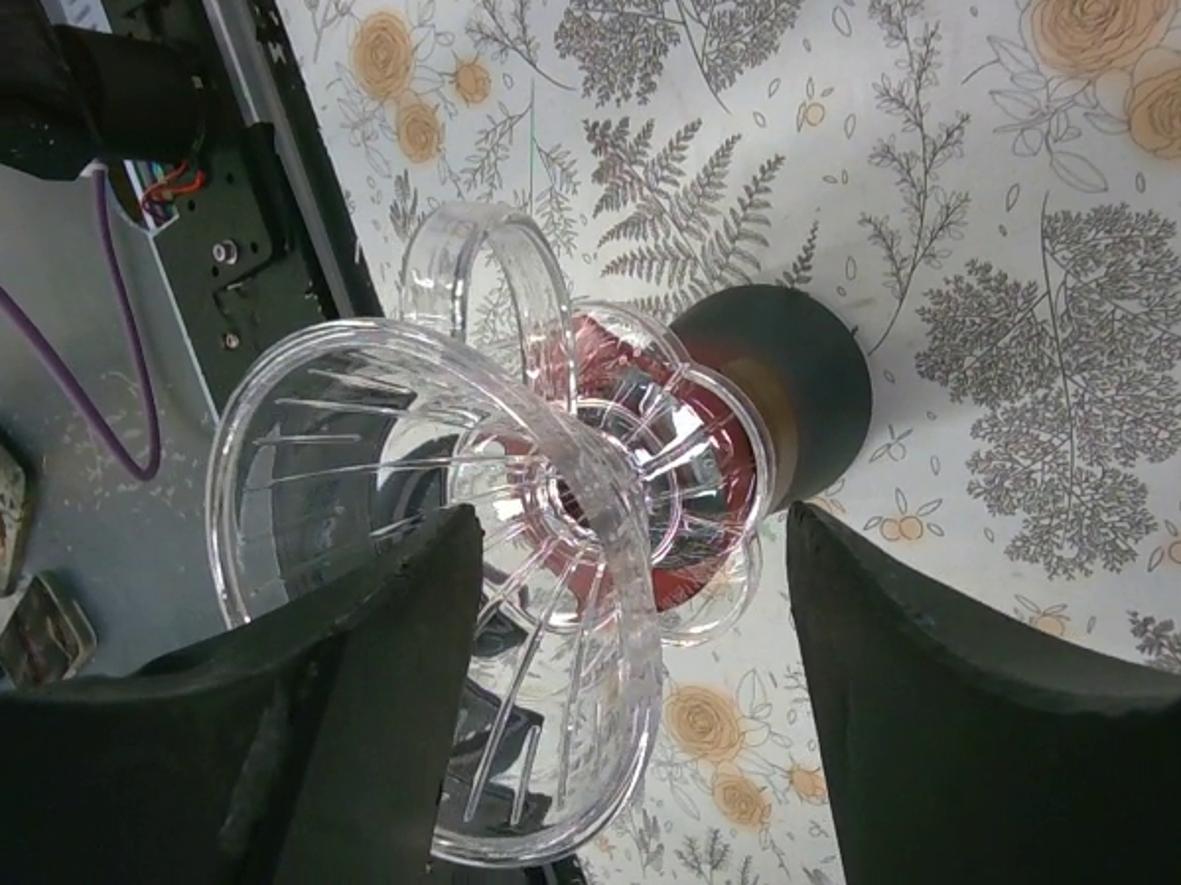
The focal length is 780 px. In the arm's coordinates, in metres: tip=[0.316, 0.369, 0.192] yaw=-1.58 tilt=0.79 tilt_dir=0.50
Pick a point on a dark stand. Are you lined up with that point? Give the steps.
Dark stand: at (785, 389)
Going straight down, the gripper lands at: (728, 456)
Error right in the image ≈ -0.001 m
Error up in the image ≈ 0.009 m
Image right, in the arm's axes = (cos(yaw), sin(yaw)) = (cos(-1.58), sin(-1.58)) = (-0.009, -1.000)
Image up, in the arm's axes = (-sin(yaw), cos(yaw)) = (1.000, -0.009)
Move = error right × image right + error up × image up = -0.001 × (-0.009, -1.000) + 0.009 × (1.000, -0.009) = (0.009, 0.001) m
New position = tip + move = (0.316, 0.369) + (0.009, 0.001) = (0.325, 0.370) m
Length of the move = √(0.009² + 0.001²) = 0.009 m
Lined up (within 0.02 m)? 0.009 < 0.02, so yes
